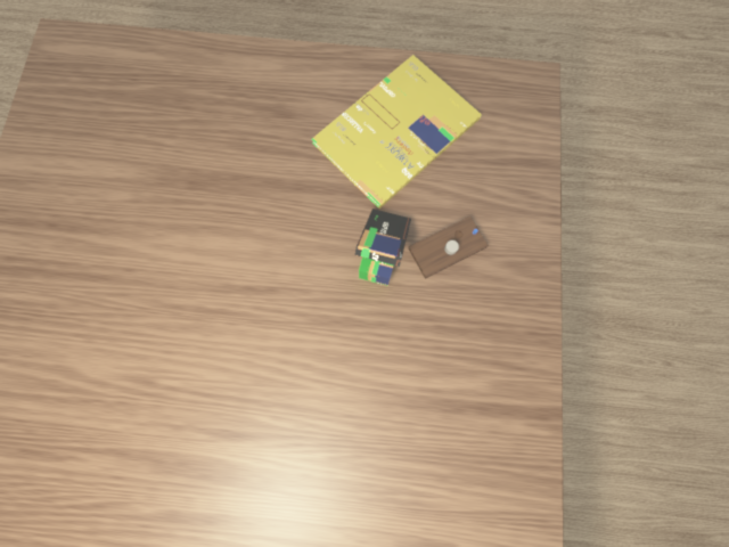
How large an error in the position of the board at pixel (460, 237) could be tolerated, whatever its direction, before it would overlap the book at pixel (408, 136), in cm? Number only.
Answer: 7.2
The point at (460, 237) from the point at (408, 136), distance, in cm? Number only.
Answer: 17.2
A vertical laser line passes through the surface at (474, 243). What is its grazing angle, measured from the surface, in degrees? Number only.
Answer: 89
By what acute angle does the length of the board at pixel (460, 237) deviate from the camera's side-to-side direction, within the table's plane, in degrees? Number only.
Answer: 27
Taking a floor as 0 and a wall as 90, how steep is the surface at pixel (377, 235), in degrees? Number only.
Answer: 42
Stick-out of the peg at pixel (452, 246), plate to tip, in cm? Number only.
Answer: 1.2
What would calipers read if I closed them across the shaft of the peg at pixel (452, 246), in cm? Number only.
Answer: 1.7
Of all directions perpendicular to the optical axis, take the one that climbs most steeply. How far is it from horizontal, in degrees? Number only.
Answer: 14
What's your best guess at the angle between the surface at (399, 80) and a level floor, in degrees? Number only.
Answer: 0
